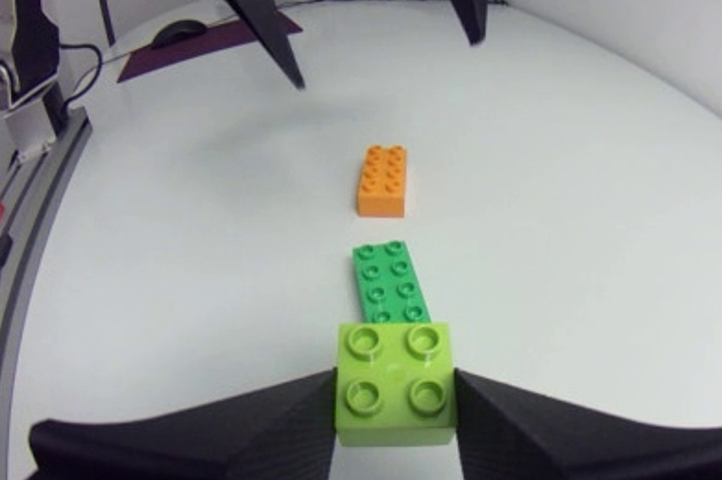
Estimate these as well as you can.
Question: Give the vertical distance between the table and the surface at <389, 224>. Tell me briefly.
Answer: Relative to the table, the height of the surface at <389, 224> is 0.0 cm.

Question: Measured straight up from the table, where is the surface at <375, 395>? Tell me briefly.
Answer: Measured up from the table, the surface at <375, 395> is at 8.3 cm.

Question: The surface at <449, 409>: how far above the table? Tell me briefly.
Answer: Relative to the table, the height of the surface at <449, 409> is 8.3 cm.

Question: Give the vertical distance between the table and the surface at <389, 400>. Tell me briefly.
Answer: Relative to the table, the height of the surface at <389, 400> is 8.3 cm.

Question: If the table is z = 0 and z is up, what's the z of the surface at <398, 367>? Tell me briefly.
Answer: Measured up from the table, the surface at <398, 367> is at 8.5 cm.

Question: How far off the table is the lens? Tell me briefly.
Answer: The lens's height over the table is 19.0 cm.

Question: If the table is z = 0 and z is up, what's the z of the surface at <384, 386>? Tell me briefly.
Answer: Relative to the table, the height of the surface at <384, 386> is 8.4 cm.

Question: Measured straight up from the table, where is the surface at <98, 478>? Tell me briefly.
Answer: Measured up from the table, the surface at <98, 478> is at 14.5 cm.

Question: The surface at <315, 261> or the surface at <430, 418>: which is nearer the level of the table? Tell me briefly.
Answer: The one that's lower is the surface at <315, 261>.

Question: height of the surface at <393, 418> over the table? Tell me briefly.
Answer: The surface at <393, 418> is 8.2 cm above the table.

